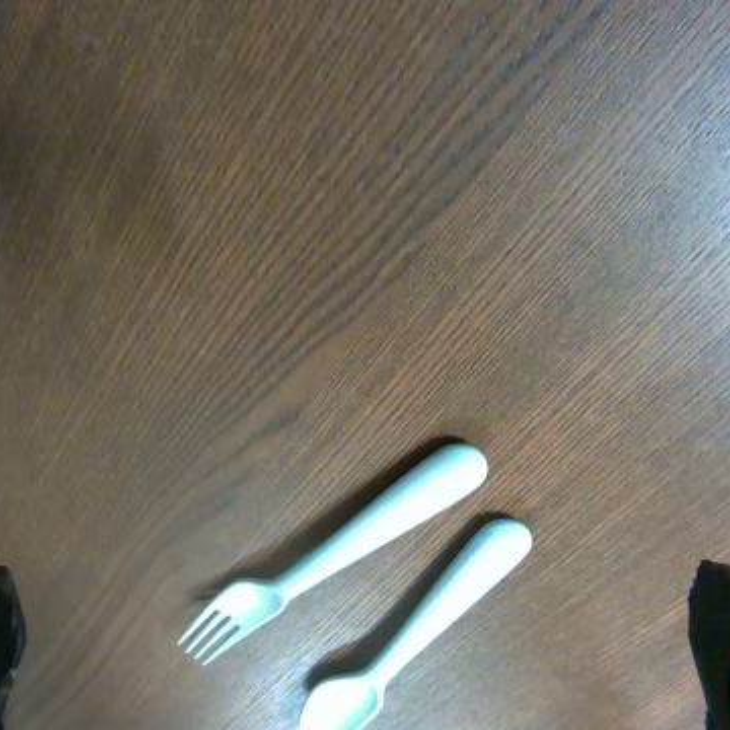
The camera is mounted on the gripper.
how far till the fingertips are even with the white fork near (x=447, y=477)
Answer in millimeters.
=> 134 mm
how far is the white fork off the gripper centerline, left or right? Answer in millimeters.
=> 40 mm right
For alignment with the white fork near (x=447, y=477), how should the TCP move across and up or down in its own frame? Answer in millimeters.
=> 40 mm right / 70 mm down
